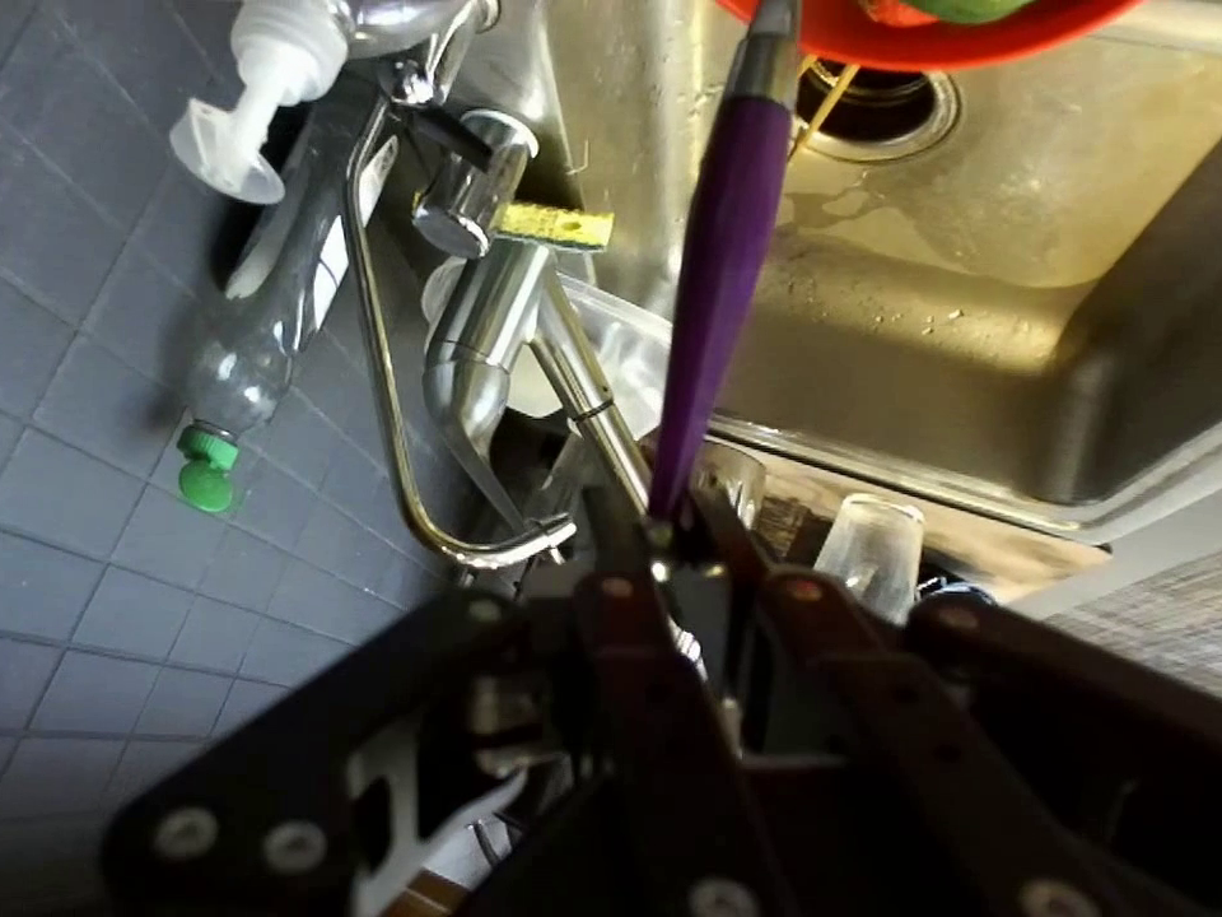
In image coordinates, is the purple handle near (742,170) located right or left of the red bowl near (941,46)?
Left.
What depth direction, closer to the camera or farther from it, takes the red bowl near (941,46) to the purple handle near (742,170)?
Closer.
